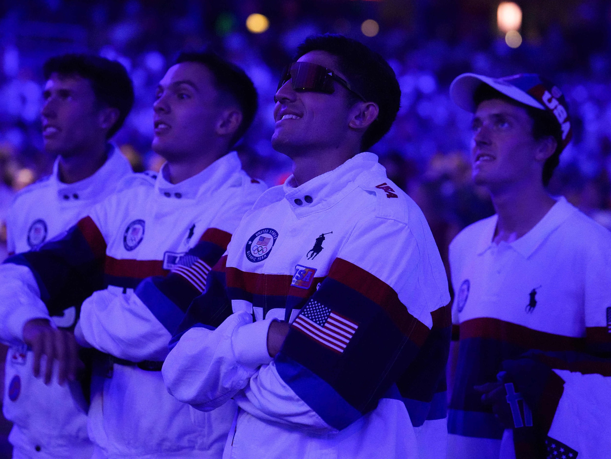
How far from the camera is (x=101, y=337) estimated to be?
2.31 metres

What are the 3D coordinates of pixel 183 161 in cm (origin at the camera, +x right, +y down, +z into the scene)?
(-49, -27, 278)

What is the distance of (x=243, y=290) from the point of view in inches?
76.7

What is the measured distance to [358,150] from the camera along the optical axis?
2.09 meters

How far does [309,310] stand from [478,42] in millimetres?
19031

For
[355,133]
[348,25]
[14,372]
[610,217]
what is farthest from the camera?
[348,25]

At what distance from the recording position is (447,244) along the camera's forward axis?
490cm

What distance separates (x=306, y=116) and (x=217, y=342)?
69 cm

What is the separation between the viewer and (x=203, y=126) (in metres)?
2.76

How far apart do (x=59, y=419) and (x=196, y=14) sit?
46.6ft

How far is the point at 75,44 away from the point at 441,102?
7.70 meters

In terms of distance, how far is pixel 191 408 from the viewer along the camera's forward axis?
233cm

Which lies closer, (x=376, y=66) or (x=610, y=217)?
(x=376, y=66)

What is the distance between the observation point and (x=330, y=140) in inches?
77.9

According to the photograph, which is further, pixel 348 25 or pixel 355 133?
pixel 348 25

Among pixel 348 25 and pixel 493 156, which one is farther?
pixel 348 25

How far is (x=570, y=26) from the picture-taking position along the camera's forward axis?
2164cm

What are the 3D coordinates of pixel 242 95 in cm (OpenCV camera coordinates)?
(-27, -57, 294)

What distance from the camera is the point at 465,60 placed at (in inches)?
675

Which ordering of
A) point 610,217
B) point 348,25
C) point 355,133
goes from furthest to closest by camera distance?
point 348,25 → point 610,217 → point 355,133

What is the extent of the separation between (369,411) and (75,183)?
2064mm

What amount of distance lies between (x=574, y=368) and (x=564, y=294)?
0.92 feet

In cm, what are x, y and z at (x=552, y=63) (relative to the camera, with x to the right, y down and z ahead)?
(684, -458, 1904)
